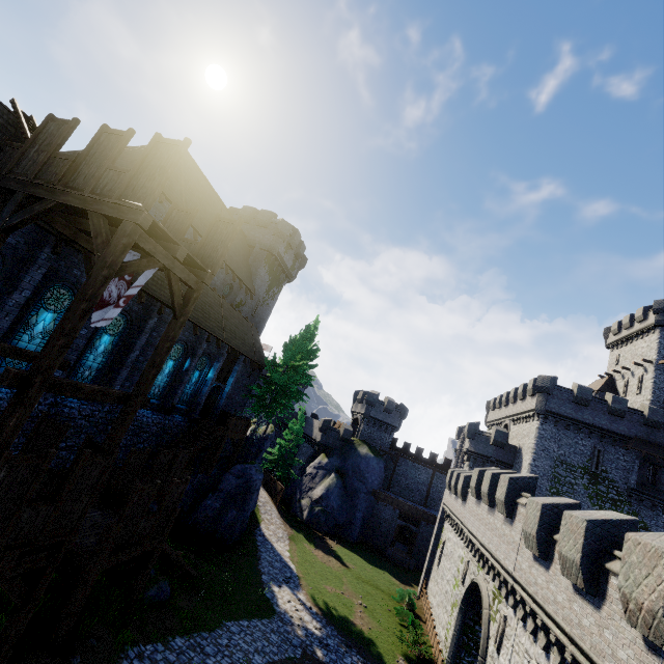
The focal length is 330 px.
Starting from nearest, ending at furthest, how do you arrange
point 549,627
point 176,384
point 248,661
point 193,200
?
point 549,627 < point 248,661 < point 176,384 < point 193,200

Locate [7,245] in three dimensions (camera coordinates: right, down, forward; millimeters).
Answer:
(-11169, -2984, 11438)

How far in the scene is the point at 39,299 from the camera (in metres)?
12.9

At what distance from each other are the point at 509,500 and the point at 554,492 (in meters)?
21.1

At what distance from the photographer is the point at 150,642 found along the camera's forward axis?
12.1 m

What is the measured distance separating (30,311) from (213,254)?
26.3 ft

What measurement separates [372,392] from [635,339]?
3454 cm

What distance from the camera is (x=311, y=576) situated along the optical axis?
2611cm

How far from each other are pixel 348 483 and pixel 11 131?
41171mm

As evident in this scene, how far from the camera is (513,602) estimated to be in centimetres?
1371

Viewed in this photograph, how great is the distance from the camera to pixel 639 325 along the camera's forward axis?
42469 millimetres

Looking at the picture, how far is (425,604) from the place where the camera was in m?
27.9

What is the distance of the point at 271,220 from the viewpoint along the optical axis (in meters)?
34.3

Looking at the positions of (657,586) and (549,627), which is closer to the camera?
(657,586)

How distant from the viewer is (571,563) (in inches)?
374

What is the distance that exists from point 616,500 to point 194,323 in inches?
1539

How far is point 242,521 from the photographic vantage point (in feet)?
87.6

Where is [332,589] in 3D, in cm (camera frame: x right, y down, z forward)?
(4, 1964, 2530)

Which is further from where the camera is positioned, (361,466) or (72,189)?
(361,466)

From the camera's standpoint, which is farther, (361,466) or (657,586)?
(361,466)

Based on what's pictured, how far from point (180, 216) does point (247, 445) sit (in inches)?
842

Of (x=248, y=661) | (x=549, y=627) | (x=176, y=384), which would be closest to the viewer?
(x=549, y=627)

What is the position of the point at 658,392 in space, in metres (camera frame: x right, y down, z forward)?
(36.55, 6.80, 37.19)
